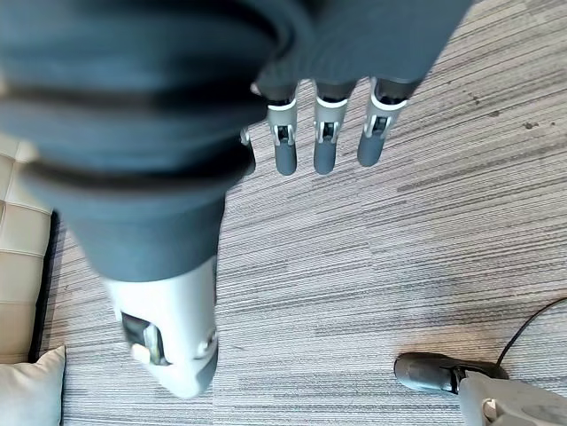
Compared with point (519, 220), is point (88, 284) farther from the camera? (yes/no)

yes

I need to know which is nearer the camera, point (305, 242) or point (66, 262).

point (305, 242)

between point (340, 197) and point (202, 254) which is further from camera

point (340, 197)

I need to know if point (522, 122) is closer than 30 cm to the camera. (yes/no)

no

